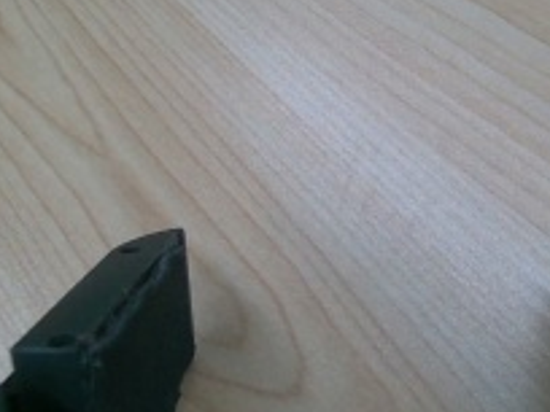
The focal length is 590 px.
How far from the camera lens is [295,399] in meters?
0.099

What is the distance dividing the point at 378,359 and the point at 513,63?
0.078 metres

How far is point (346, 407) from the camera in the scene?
97mm

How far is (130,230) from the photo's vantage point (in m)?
0.120

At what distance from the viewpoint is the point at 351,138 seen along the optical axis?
0.126 m

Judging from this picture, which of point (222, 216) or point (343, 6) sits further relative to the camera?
point (343, 6)

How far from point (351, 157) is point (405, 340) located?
0.134ft

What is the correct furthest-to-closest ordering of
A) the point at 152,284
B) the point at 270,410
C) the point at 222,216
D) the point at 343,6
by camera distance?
1. the point at 343,6
2. the point at 222,216
3. the point at 270,410
4. the point at 152,284

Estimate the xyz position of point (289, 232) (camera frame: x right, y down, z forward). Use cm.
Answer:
(0.3, 0.5, 11.6)

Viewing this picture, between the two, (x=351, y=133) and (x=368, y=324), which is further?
(x=351, y=133)

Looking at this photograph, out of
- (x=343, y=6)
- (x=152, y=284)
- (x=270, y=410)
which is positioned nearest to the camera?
(x=152, y=284)

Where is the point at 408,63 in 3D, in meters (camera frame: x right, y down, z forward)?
(0.031, -0.033, 0.135)

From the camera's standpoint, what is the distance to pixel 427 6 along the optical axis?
0.475 ft

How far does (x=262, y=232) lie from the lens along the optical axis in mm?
116

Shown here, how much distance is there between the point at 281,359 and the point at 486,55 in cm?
8.6

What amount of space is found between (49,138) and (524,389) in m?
0.109

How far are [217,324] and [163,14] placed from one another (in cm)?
8.4

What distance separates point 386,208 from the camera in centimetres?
11.6

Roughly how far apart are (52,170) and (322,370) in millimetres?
71

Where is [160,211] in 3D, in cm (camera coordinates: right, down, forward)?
(-2.3, 0.1, 12.1)

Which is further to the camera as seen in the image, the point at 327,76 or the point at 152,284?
the point at 327,76

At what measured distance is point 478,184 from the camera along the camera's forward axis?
4.60 inches

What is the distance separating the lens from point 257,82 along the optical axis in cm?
13.7
